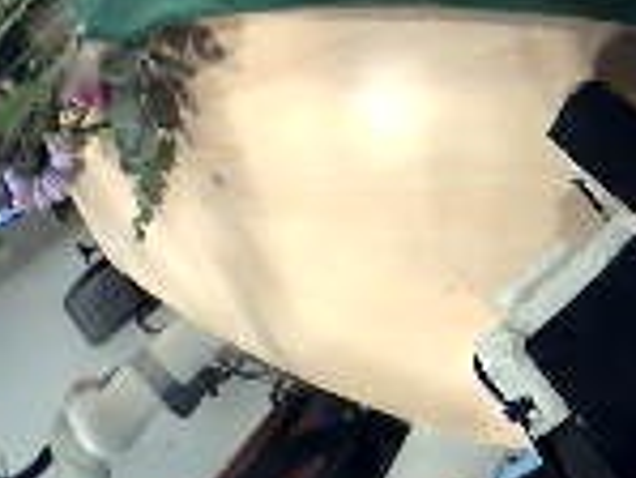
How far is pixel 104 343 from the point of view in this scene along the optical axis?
2065mm

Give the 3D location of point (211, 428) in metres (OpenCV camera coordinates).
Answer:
(-0.619, 1.109, 1.749)

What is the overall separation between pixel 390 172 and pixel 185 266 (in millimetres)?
271

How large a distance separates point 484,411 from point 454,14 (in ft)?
0.688

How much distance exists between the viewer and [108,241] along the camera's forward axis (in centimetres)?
61.3

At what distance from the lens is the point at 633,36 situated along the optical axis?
0.128 feet

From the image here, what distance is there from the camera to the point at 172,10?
0.062m

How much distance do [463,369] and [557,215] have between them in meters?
0.106

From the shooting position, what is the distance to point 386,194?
11.1 cm

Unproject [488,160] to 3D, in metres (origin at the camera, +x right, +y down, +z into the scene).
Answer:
(0.048, -0.021, 0.081)

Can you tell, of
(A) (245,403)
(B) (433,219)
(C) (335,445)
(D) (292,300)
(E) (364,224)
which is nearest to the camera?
(B) (433,219)

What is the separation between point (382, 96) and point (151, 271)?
1.539 ft

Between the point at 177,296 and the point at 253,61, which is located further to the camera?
the point at 177,296

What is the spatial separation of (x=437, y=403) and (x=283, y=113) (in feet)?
0.651

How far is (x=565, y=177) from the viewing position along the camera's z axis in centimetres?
7.0

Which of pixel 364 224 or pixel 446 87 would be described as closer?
pixel 446 87

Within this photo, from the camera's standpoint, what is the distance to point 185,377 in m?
0.532

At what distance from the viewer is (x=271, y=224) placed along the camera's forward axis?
169mm

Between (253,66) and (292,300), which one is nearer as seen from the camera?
(253,66)

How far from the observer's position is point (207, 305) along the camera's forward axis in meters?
0.360

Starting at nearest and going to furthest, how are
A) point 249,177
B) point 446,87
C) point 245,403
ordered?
point 446,87, point 249,177, point 245,403

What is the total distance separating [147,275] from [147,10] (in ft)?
1.685

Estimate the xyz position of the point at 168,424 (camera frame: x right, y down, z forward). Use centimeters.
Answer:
(-87.4, 111.7, 173.8)
